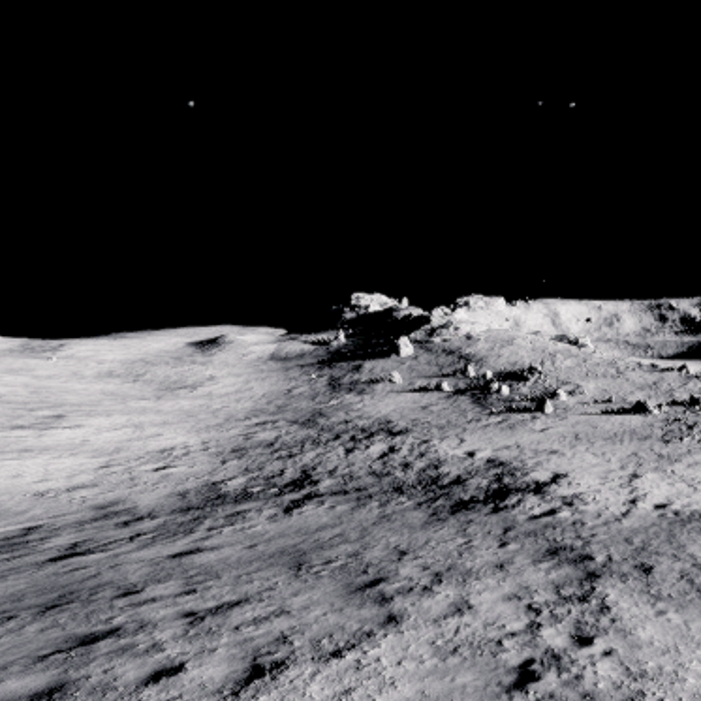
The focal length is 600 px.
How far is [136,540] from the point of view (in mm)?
17272

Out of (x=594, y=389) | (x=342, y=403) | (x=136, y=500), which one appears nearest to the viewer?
(x=136, y=500)

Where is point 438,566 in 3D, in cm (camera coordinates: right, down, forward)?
(178, 406, 1183)

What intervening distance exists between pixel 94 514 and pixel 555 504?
1557cm

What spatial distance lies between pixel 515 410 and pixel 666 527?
1306 inches

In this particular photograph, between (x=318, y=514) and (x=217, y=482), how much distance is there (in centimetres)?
1020

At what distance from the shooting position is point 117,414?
54.6m

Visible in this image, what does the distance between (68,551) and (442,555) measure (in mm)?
9394

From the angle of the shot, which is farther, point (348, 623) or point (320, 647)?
point (348, 623)

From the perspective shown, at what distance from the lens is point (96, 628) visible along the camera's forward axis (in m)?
9.76

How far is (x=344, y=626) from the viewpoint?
29.2 feet

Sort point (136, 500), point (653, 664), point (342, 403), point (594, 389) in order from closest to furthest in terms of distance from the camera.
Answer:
point (653, 664) < point (136, 500) < point (594, 389) < point (342, 403)

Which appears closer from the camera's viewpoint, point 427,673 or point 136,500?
point 427,673

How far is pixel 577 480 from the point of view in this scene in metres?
21.6

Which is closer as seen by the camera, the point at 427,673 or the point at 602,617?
the point at 427,673

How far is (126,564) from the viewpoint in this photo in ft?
46.6

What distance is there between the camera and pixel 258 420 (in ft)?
171

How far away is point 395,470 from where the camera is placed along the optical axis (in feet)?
89.8

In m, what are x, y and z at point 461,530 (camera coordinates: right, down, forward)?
(2.81, 4.34, 14.93)

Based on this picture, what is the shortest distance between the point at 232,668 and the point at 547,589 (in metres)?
5.22

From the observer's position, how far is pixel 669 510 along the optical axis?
1584cm

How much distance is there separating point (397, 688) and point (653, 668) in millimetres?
2994

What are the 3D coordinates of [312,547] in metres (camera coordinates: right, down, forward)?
(-0.68, 4.34, 14.29)
